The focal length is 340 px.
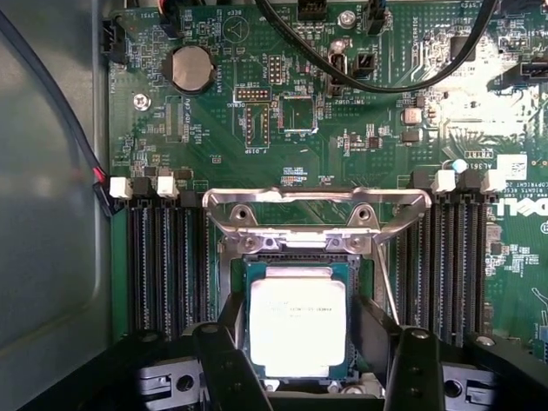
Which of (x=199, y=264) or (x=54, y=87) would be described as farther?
(x=199, y=264)

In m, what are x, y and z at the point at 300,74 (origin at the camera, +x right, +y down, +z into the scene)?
(0.012, -0.060, 0.156)

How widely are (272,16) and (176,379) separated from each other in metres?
0.127

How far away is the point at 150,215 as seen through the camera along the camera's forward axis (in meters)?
0.157

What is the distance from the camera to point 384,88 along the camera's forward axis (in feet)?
0.461

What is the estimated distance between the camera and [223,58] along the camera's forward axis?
158 mm

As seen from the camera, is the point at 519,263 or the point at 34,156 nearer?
the point at 34,156

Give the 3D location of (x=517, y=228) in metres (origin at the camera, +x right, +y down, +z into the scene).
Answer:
(0.110, 0.010, 0.154)

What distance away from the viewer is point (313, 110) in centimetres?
15.7

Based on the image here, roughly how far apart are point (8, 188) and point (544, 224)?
21.2 cm

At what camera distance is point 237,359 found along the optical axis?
8.7 centimetres

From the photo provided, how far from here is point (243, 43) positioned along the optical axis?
6.19 inches

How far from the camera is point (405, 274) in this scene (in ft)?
0.505

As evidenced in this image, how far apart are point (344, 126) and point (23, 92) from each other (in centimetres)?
12.3

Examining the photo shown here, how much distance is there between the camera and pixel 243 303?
139 mm

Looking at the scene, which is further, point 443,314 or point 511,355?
point 443,314

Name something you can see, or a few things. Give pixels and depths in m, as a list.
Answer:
- green motherboard (360, 126): 0.156 m
- cpu (297, 324): 0.139 m
- socket (299, 253): 0.153 m

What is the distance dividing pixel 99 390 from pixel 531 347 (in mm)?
178
